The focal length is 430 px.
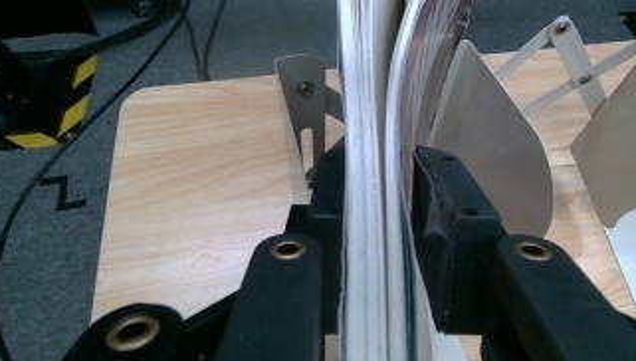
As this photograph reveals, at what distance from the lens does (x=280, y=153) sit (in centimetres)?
36.7

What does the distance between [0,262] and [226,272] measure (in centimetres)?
90.0

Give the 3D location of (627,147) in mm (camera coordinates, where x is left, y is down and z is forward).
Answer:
(-209, -22, 277)

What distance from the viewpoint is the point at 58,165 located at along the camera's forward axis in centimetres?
109.0

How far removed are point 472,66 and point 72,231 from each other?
1018mm

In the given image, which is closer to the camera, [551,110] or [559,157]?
[559,157]

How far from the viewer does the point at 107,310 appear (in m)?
0.303

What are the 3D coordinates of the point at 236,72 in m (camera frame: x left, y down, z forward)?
(0.237, -0.317, 1.256)

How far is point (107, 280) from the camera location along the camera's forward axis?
31.3 cm

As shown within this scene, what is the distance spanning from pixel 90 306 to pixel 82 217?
0.216m

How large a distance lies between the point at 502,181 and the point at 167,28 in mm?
1353

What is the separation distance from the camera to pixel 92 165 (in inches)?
42.85

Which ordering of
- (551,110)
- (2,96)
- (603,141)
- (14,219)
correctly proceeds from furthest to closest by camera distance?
(2,96), (14,219), (551,110), (603,141)

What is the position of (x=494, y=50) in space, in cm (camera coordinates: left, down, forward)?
(-56.1, -41.3, 131.4)

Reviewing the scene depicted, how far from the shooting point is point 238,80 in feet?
1.343

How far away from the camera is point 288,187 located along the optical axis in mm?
350

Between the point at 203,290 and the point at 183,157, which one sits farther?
the point at 183,157

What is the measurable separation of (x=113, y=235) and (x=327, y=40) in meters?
1.119

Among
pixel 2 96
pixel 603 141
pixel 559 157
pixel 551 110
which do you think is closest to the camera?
pixel 603 141

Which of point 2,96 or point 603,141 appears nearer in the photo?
point 603,141

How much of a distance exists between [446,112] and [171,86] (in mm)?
265

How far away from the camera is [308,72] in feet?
0.659

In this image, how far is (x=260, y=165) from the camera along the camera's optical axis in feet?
1.184
